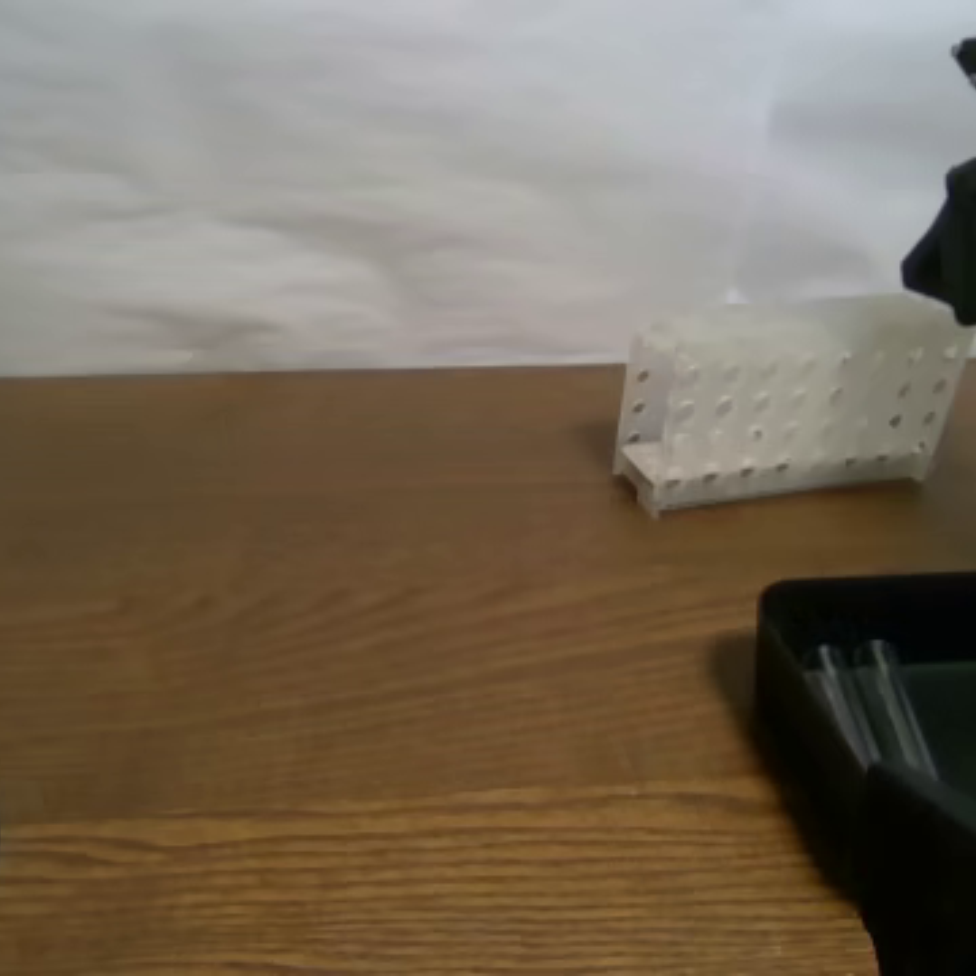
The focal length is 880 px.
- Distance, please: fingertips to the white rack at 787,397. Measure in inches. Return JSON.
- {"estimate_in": 16.4}
